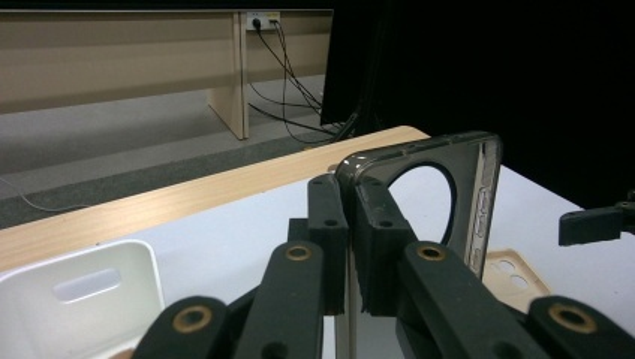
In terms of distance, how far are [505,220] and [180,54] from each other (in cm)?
150.0

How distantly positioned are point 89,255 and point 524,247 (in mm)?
458

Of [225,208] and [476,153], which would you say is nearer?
[476,153]

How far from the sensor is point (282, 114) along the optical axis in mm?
2200

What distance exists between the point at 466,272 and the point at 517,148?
1157 millimetres

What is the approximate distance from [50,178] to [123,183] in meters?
0.333

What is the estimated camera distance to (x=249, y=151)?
179.2cm

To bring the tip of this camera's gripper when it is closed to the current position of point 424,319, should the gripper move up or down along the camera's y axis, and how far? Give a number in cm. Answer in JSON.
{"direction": "down", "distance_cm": 1.7}

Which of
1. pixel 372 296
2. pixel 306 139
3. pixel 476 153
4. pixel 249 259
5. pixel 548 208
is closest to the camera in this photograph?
pixel 372 296

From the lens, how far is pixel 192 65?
5.036 ft

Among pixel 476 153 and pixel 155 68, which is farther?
pixel 155 68

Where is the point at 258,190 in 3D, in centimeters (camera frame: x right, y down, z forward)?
(-8.8, 1.6, 48.8)

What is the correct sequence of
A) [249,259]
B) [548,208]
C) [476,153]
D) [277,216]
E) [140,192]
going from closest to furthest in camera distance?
[476,153] < [249,259] < [277,216] < [548,208] < [140,192]

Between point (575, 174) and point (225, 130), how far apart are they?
1689 millimetres

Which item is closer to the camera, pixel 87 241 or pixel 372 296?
pixel 372 296

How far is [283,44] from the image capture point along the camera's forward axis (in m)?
1.638

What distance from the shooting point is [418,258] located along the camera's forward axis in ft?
0.222

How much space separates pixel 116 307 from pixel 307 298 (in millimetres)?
271

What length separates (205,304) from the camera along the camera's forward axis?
57 mm

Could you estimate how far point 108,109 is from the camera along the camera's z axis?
206.6 cm

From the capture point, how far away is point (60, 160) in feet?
5.236

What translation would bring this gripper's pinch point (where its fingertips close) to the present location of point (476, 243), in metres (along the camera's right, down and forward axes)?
(0.076, 0.026, 0.059)

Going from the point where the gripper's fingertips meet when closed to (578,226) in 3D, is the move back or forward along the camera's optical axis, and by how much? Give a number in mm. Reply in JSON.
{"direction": "forward", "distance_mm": 118}

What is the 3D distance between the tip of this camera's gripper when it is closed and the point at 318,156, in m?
0.470

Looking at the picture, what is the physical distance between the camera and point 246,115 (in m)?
1.828

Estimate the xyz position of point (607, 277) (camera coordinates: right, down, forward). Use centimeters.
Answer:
(33.7, 11.3, 37.4)

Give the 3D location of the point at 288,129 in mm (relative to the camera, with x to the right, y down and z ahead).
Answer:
(-180, -317, 2042)
